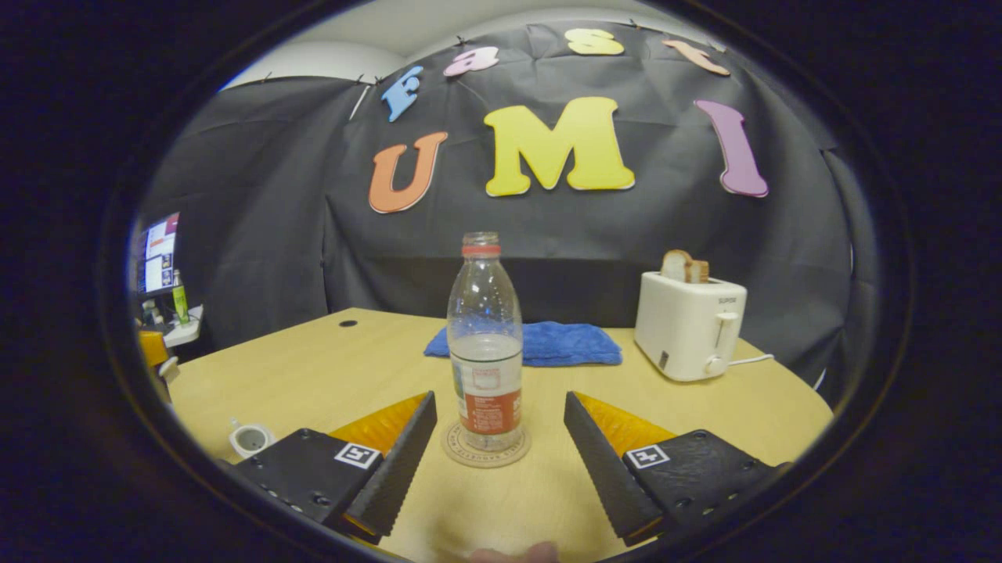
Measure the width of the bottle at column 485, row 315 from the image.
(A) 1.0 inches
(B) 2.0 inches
(B)

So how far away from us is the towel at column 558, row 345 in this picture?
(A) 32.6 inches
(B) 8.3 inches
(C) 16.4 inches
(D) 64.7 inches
(C)

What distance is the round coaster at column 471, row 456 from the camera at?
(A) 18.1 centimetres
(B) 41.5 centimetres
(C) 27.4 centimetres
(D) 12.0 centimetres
(A)

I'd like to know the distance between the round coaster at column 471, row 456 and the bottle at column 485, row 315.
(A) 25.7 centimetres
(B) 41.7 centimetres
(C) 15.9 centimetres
(C)

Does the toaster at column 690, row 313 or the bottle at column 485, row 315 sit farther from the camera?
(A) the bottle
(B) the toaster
(B)

